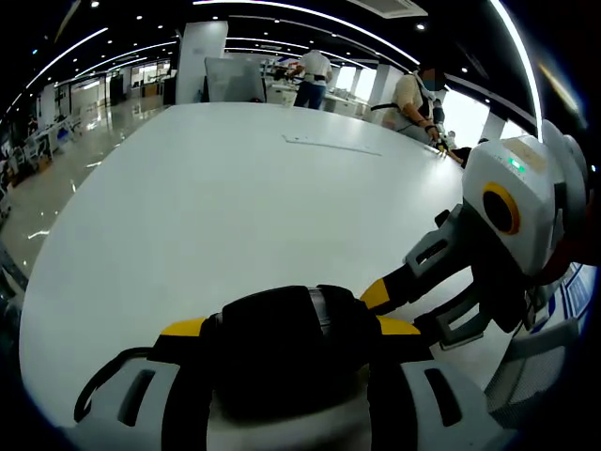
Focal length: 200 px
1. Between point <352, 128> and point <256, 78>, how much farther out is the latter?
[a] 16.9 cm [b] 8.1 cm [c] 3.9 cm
[a] 16.9 cm
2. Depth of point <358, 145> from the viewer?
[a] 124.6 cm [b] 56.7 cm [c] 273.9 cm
[b] 56.7 cm
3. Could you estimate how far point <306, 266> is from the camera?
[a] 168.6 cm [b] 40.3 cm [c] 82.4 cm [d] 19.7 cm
[d] 19.7 cm
